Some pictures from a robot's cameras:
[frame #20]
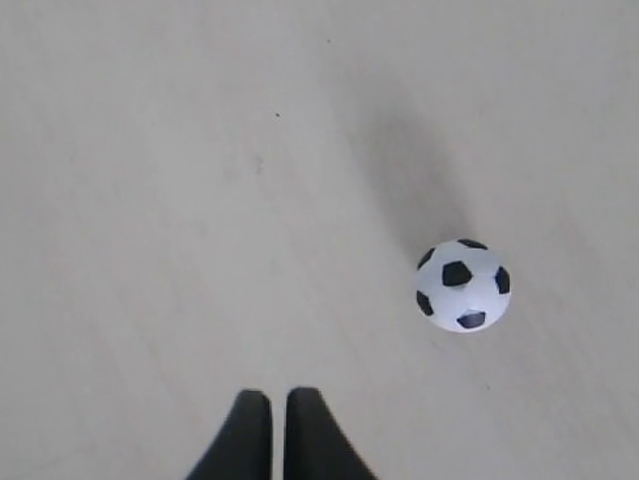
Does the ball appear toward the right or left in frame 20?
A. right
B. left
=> A
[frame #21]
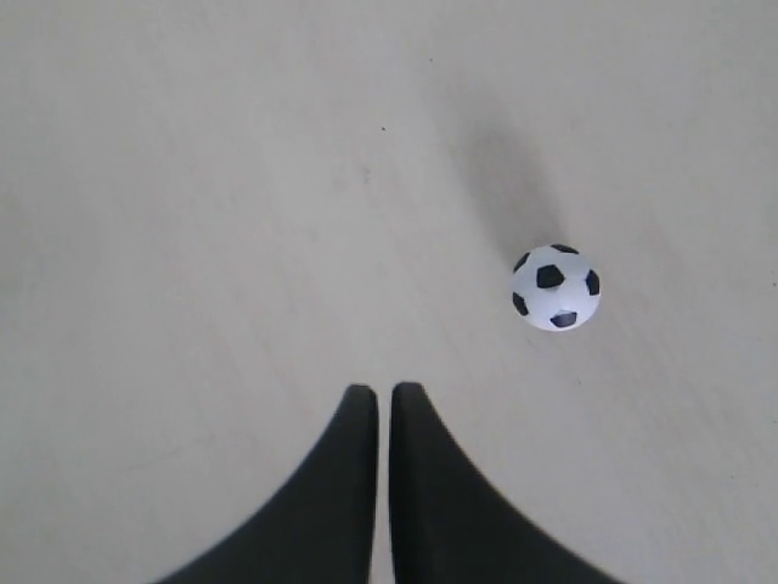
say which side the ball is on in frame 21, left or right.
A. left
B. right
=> B
